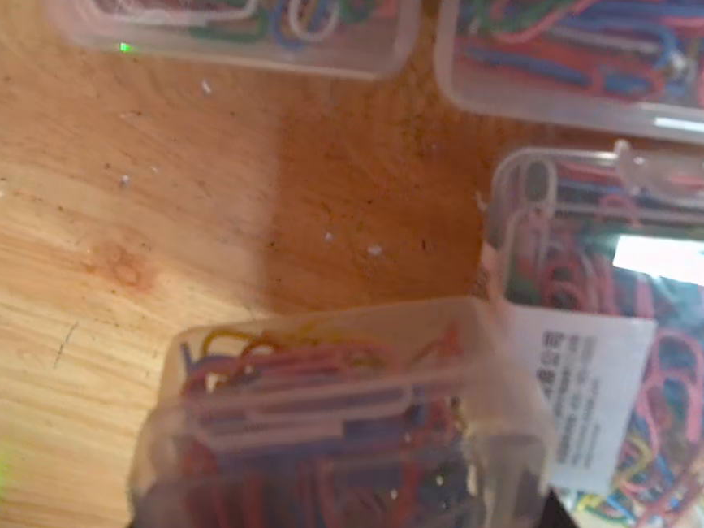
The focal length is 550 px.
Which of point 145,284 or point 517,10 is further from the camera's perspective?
point 145,284

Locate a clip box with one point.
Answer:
(343, 423)

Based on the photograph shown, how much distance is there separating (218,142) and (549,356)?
0.224ft

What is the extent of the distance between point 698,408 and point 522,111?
0.172 ft

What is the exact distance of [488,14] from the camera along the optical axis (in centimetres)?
6.4

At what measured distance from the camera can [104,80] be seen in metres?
0.10

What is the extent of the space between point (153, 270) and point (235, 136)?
0.04m

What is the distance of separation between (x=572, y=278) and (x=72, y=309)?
113mm

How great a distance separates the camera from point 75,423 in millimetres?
157

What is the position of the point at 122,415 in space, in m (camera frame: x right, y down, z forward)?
(-0.061, 0.036, 0.152)

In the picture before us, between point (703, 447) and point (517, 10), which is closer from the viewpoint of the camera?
point (517, 10)

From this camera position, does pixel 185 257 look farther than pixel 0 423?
No

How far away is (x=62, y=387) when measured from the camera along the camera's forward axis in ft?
0.49

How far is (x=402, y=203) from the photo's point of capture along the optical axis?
104 mm

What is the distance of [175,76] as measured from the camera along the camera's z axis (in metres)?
0.10

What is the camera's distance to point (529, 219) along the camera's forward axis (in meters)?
0.08

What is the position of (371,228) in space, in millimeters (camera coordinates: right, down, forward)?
(4, -7, 108)

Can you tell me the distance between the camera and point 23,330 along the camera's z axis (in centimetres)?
14.2
